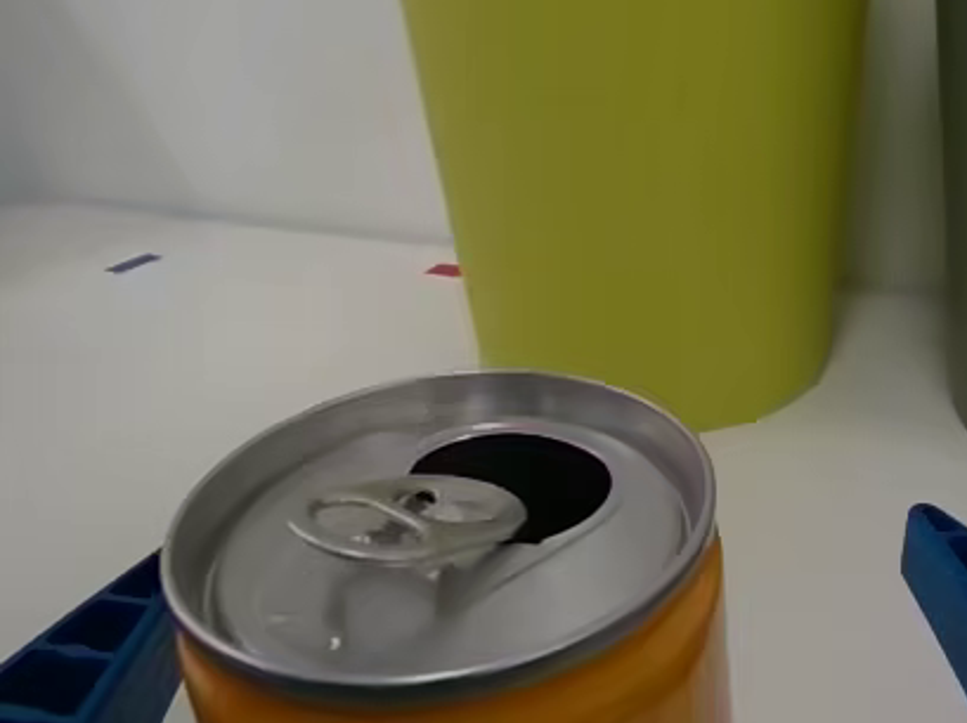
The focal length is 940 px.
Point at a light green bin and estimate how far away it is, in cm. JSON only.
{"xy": [639, 69], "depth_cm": 30.5}
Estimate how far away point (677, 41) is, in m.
0.30
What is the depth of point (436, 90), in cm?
34.9
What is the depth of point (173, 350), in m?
0.49
